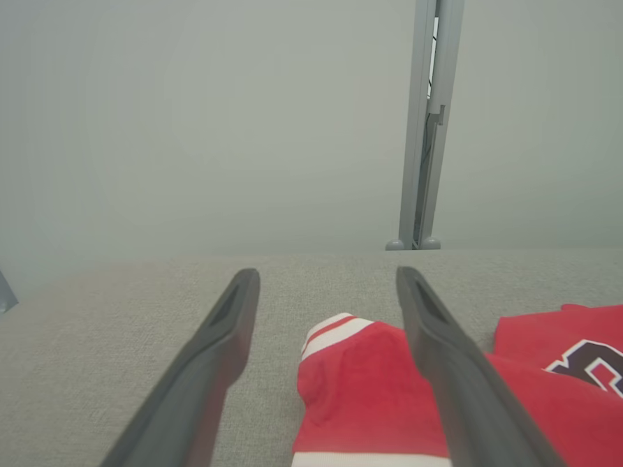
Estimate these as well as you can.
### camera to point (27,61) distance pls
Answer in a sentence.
The distance from the camera to point (27,61) is 61.5 centimeters.

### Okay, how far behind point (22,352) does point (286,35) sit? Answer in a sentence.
In this image, point (286,35) is behind point (22,352) by roughly 26.9 centimeters.

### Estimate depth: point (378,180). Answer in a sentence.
From where the picture was taken, point (378,180) is about 65.9 centimeters away.

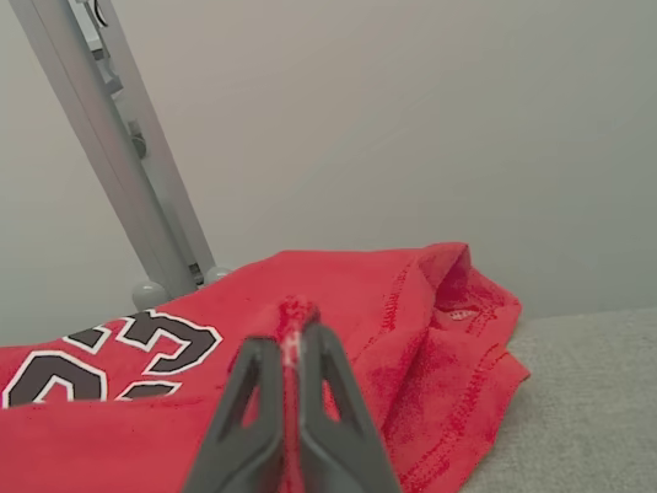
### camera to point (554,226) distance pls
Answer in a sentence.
The distance from the camera to point (554,226) is 47.2 centimeters.

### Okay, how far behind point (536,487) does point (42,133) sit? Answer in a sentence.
In this image, point (42,133) is behind point (536,487) by roughly 31.4 centimeters.

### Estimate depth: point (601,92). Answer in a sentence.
From where the picture was taken, point (601,92) is about 41.4 centimeters away.

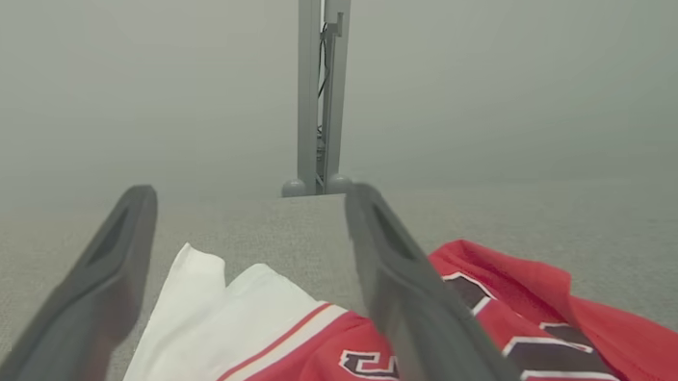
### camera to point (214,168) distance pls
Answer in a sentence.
The distance from the camera to point (214,168) is 73.6 centimeters.

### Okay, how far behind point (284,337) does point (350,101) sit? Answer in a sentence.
In this image, point (350,101) is behind point (284,337) by roughly 46.4 centimeters.

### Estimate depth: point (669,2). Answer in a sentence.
From where the picture was taken, point (669,2) is about 75.5 centimeters away.

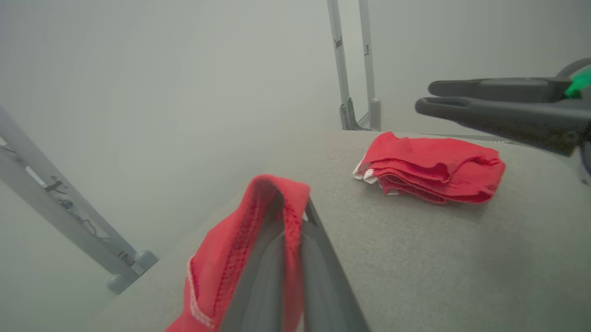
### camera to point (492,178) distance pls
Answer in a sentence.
The distance from the camera to point (492,178) is 25.8 centimeters.

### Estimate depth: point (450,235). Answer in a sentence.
From where the picture was taken, point (450,235) is about 25.4 centimeters away.

